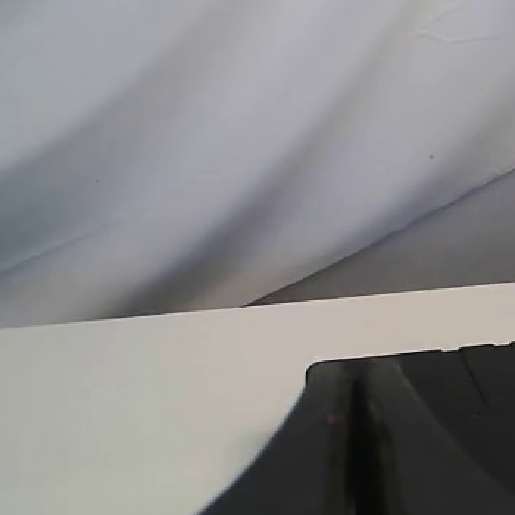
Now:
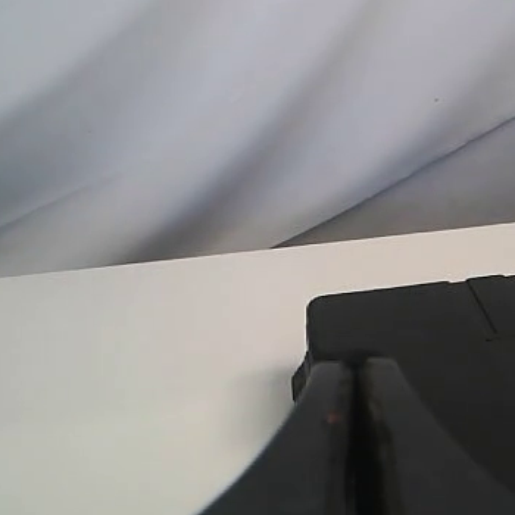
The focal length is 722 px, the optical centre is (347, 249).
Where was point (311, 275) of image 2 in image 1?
[307, 335]
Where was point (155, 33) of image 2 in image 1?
[158, 89]
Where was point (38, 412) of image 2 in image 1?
[37, 474]
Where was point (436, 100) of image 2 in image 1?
[429, 158]
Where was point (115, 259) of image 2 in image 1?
[113, 309]
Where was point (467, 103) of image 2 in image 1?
[459, 161]
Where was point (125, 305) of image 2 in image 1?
[123, 361]
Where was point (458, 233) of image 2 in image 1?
[450, 292]
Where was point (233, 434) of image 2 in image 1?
hidden
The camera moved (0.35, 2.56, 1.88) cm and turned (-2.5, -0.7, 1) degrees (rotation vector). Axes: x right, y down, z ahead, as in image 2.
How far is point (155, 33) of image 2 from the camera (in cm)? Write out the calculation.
Match in image 1: (158, 89)
Lens distortion: small
Without the rotation = (158, 89) rotated by (2.5, 0.7, -1) degrees = (162, 59)
Shift in y = 59 - 33 = 26 px
Pixels from centre = 59 - 249 = -190 px
Depth = (focal length · move down - pixels from centre · move ahead) / shift = (722 · 2.56 - (-190) · 1.88) / 26 = (1848.32 - (-357.2)) / 26 = 2205.52 / 26 = 84.8 cm
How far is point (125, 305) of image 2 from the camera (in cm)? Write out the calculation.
Match in image 1: (123, 361)
Lens distortion: small
Without the rotation = (123, 361) rotated by (2.5, 0.7, -1) degrees = (136, 332)
Shift in y = 332 - 305 = 27 px
Pixels from centre = 332 - 249 = 83 px
Depth = (focal length · move down - pixels from centre · move ahead) / shift = (722 · 2.56 - 83 · 1.88) / 27 = (1848.32 - 156.04) / 27 = 1692.28 / 27 = 62.7 cm
